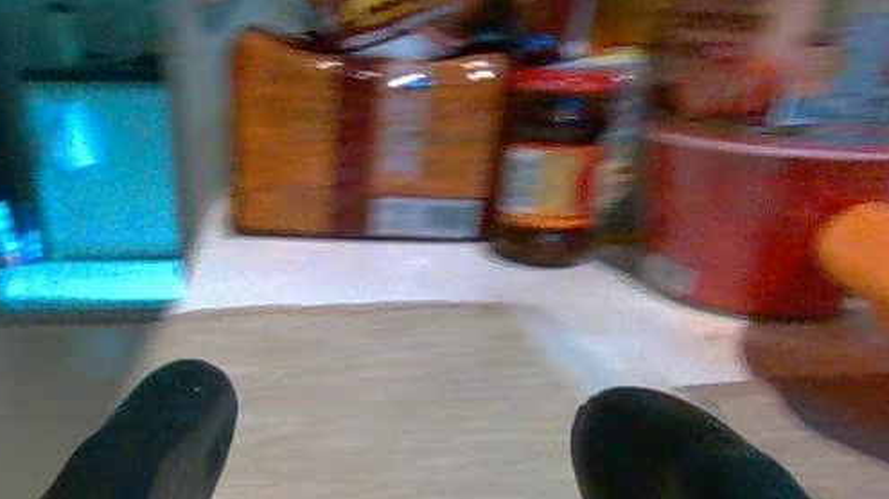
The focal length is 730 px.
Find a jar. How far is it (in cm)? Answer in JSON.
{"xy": [557, 106], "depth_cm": 38.9}
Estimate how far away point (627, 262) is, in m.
0.425
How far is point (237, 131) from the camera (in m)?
0.437
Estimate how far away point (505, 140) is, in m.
0.419
